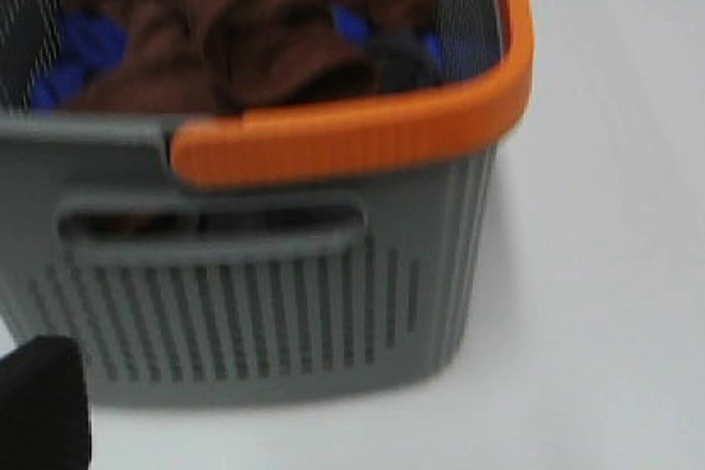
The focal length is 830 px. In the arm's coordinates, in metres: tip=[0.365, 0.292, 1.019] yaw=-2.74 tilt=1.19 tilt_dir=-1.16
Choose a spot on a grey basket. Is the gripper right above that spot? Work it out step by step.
Grey basket: at (283, 297)
Going straight down, the gripper lands: below the image
Error right in the image ≈ -0.057 m
Error up in the image ≈ 0.169 m
Image right, in the arm's axes = (cos(yaw), sin(yaw)) = (cos(-2.74), sin(-2.74)) = (-0.920, -0.391)
Image up, in the arm's axes = (-sin(yaw), cos(yaw)) = (0.391, -0.920)
Move = error right × image right + error up × image up = -0.057 × (-0.920, -0.391) + 0.169 × (0.391, -0.920) = (0.119, -0.133) m
Goal = tip + move = (0.365, 0.292) + (0.119, -0.133) = (0.484, 0.159) m
Distance to move = √(0.119² + (-0.133)²) = 0.178 m
Lined up (within 0.02 m)? 0.178 ≥ 0.02, so no
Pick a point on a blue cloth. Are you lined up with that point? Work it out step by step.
Blue cloth: at (66, 67)
Going straight down, the gripper lands: below the image
Error right in the image ≈ -0.202 m
Error up in the image ≈ 0.338 m
Image right, in the arm's axes = (cos(yaw), sin(yaw)) = (cos(-2.74), sin(-2.74)) = (-0.920, -0.391)
Image up, in the arm's axes = (-sin(yaw), cos(yaw)) = (0.391, -0.920)
Move = error right × image right + error up × image up = -0.202 × (-0.920, -0.391) + 0.338 × (0.391, -0.920) = (0.318, -0.232) m
Goal = tip + move = (0.365, 0.292) + (0.318, -0.232) = (0.683, 0.060) m
Distance to move = √(0.318² + (-0.232)²) = 0.394 m
Lined up (within 0.02 m)? 0.394 ≥ 0.02, so no
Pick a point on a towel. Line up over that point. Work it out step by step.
Towel: at (241, 16)
Going straight down, the gripper lands: below the image
Error right in the image ≈ -0.091 m
Error up in the image ≈ 0.316 m
Image right, in the arm's axes = (cos(yaw), sin(yaw)) = (cos(-2.74), sin(-2.74)) = (-0.920, -0.391)
Image up, in the arm's axes = (-sin(yaw), cos(yaw)) = (0.391, -0.920)
Move = error right × image right + error up × image up = -0.091 × (-0.920, -0.391) + 0.316 × (0.391, -0.920) = (0.207, -0.255) m
Goal = tip + move = (0.365, 0.292) + (0.207, -0.255) = (0.572, 0.037) m
Distance to move = √(0.207² + (-0.255)²) = 0.328 m
Lined up before moving (within 0.02 m)? 0.328 ≥ 0.02, so no
